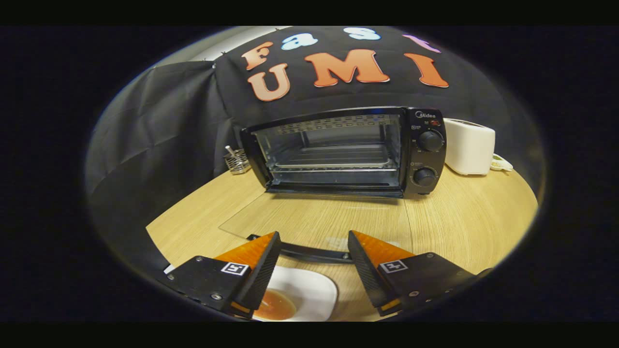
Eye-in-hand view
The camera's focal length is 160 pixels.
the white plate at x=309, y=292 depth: 0.136 m
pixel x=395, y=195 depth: 0.242 m
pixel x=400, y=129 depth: 0.194 m
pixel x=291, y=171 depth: 0.342 m
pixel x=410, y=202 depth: 0.249 m
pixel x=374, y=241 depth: 0.110 m
